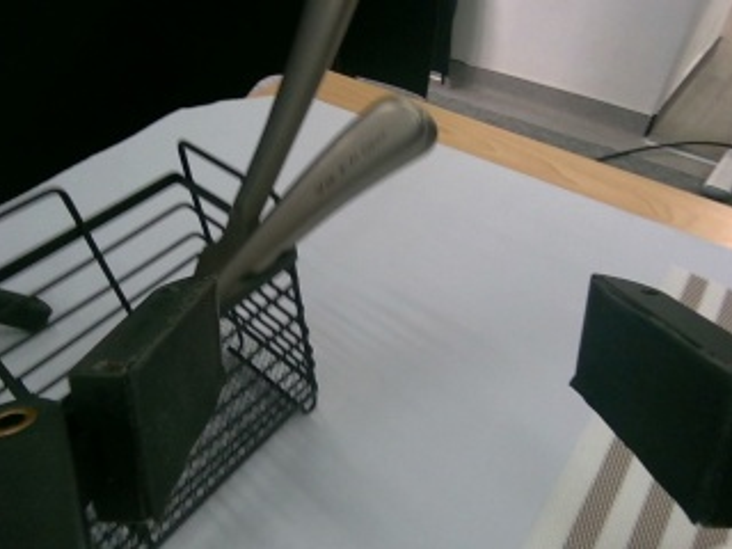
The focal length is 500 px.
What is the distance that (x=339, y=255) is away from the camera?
0.368m

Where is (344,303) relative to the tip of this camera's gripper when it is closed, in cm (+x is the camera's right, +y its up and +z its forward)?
(-2.1, -1.3, 22.3)

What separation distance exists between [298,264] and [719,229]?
0.339 m

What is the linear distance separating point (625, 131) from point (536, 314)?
1.635m

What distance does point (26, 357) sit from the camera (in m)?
0.322

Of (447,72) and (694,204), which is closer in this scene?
(694,204)

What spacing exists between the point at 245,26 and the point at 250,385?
1385mm

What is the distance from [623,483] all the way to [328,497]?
0.146m

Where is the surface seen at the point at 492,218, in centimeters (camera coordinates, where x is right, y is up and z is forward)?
(9.9, 4.4, 39.2)

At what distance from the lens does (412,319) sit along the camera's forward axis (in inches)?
12.77

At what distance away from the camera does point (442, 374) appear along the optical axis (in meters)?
0.294

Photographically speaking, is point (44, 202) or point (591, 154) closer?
point (44, 202)

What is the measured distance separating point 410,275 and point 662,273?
0.173 meters

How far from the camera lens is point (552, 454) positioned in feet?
0.848

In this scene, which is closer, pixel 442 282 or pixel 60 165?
pixel 442 282

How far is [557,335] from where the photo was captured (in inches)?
12.26

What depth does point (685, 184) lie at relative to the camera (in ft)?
4.810

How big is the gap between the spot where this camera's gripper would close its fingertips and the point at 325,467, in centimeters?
17.4

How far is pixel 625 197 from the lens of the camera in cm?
43.7

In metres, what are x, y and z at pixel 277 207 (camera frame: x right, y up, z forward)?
(-0.030, 0.023, 0.167)

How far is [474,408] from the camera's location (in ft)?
0.912

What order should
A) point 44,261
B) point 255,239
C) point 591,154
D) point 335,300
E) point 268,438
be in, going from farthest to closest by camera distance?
1. point 591,154
2. point 44,261
3. point 335,300
4. point 268,438
5. point 255,239

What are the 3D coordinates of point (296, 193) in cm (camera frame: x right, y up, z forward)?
(-2.3, 2.6, 16.1)

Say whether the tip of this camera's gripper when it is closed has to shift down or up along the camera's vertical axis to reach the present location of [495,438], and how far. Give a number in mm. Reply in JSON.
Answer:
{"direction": "down", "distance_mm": 81}

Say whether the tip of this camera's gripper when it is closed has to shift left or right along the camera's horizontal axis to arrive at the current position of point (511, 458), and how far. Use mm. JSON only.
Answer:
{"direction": "right", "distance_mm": 68}

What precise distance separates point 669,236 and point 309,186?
324mm

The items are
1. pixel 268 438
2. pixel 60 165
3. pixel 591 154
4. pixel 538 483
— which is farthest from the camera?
pixel 591 154
